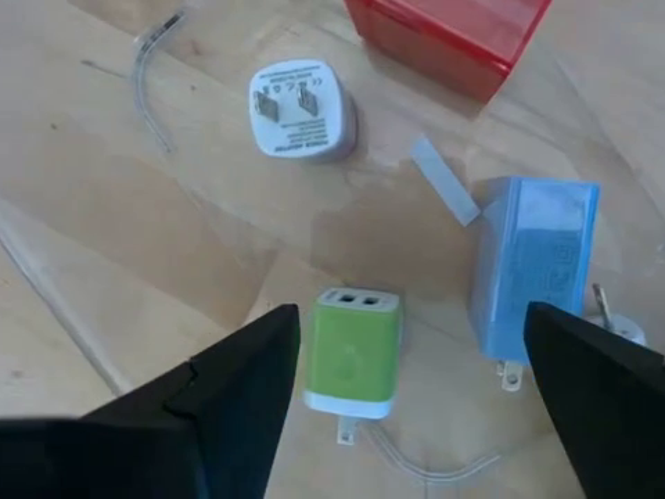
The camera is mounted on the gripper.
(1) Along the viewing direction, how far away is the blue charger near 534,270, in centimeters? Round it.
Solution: 13
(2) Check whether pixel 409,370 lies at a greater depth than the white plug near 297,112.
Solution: yes
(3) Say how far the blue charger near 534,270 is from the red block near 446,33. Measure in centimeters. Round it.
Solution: 7
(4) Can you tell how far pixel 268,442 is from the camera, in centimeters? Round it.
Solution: 9
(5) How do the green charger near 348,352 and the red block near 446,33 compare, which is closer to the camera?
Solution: red block
